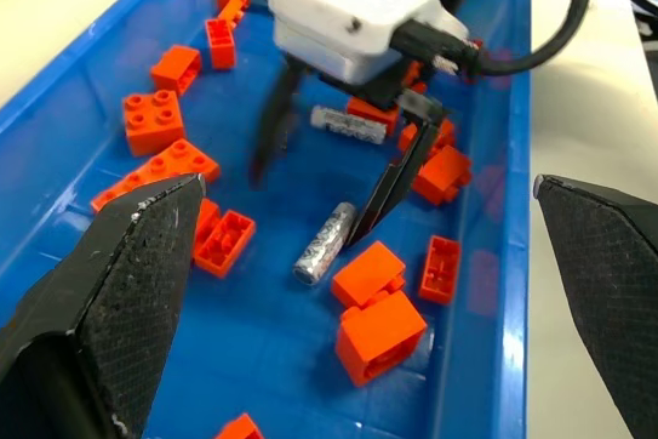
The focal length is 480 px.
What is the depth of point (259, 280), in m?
0.23
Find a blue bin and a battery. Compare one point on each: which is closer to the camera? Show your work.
Blue bin: at (251, 352), depth ≈ 20.9 cm
Battery: at (321, 250), depth ≈ 23.0 cm
Compare the depths: 20.9 < 23.0
Answer: blue bin
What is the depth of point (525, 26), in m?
0.30
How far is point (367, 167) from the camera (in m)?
0.28
